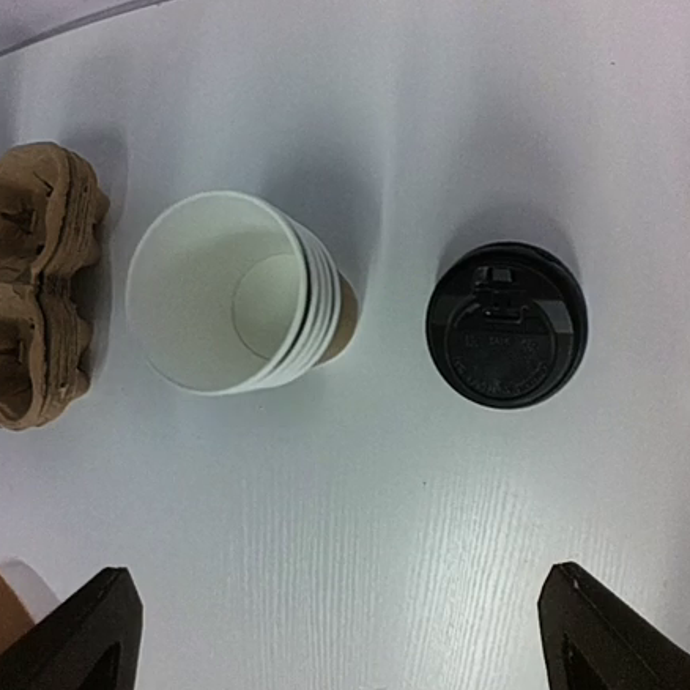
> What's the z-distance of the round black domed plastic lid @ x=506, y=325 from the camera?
0.277 m
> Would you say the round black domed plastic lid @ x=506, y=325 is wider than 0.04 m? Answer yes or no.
yes
